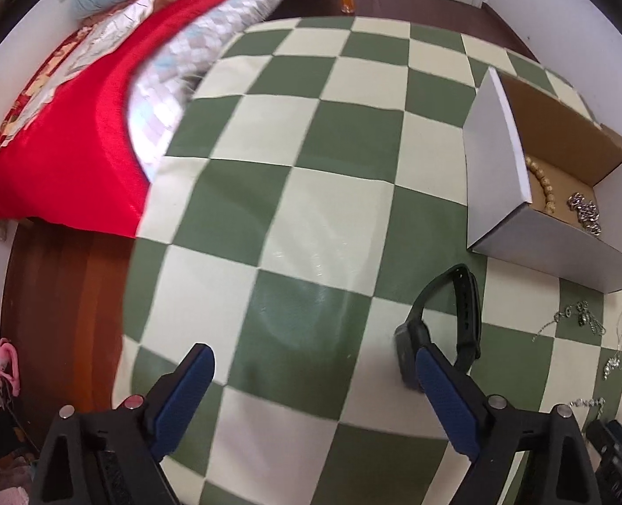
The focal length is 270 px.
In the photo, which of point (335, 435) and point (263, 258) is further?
point (263, 258)

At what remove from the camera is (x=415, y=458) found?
123mm

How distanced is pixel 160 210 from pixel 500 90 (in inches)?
10.47

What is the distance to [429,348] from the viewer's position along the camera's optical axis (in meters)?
0.10

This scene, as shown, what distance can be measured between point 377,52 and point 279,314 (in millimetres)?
288

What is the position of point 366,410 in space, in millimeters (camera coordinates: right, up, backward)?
(33, -93, -138)

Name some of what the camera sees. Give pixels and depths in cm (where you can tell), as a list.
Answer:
- silver chain [587, 211]
- wooden bead bracelet [548, 190]
- checked table [312, 191]: 18.4 cm
- red blanket [71, 126]
- black watch band [444, 323]
- open white box [497, 183]: 12.3 cm

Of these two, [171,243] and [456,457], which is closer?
[456,457]

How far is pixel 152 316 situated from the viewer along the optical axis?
170 mm

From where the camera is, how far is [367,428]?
13.4 cm

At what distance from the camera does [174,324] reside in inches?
6.56

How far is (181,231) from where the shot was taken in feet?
0.62

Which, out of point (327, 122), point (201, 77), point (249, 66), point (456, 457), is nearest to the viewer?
point (456, 457)

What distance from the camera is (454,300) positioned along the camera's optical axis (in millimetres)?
152

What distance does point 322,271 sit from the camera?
16.7cm

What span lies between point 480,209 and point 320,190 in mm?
109

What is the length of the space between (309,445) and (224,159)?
0.716 feet

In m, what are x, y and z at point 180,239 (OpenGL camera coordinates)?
(-0.098, 0.011, -0.186)
